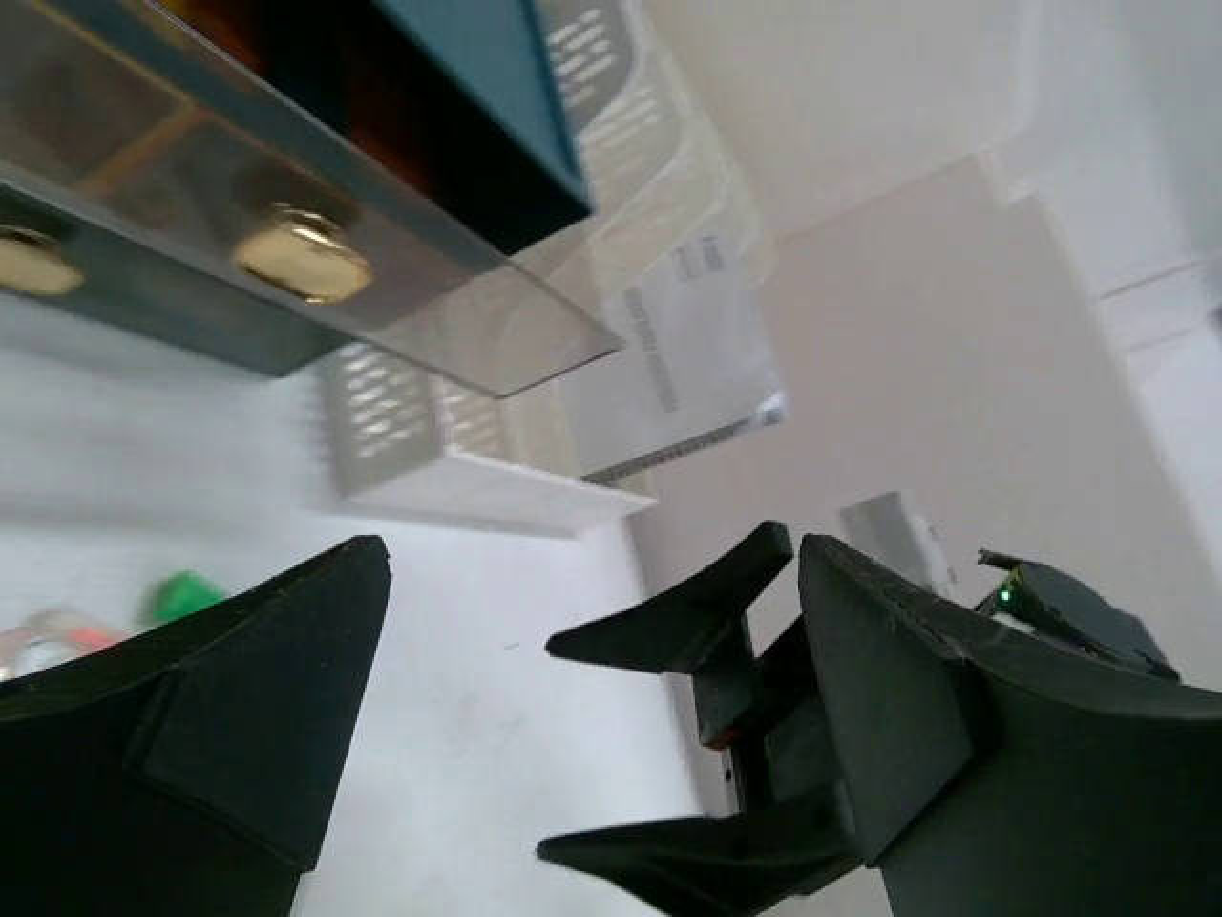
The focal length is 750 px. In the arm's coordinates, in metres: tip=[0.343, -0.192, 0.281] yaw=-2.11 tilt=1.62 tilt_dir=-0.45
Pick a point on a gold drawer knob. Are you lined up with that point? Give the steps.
Gold drawer knob: pixel (298, 253)
Where the gripper would land if lowered straight down: left of the picture
Offset right in the picture ≈ -0.050 m, after correcting for the viewing angle (in raw pixels, the point is right of the landing spot)
Offset up in the picture ≈ 0.109 m
Picture right, in the arm's axes = (cos(yaw), sin(yaw)) = (cos(-2.11), sin(-2.11)) = (-0.513, -0.858)
Picture up, in the arm's axes = (-sin(yaw), cos(yaw)) = (0.858, -0.513)
Move = offset right · picture right + offset up · picture up = -0.050 · (-0.513, -0.858) + 0.109 · (0.858, -0.513) = (0.119, -0.013) m
Target = tip + move = (0.343, -0.192) + (0.119, -0.013) = (0.462, -0.205) m
Distance to move = √(0.119² + (-0.013)²) = 0.120 m
Lined up (within 0.02 m)? 0.120 ≥ 0.02, so no
